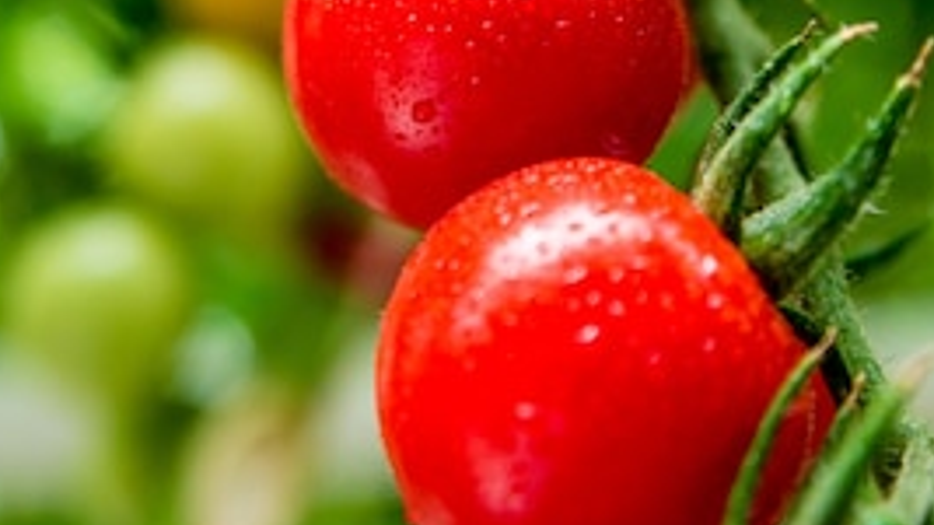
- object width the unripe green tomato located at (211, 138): 3 centimeters.
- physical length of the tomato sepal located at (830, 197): 2 centimeters.
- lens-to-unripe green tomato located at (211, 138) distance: 49 centimeters.
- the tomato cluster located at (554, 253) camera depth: 22 centimeters.
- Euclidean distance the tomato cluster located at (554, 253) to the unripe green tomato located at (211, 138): 28 centimeters.
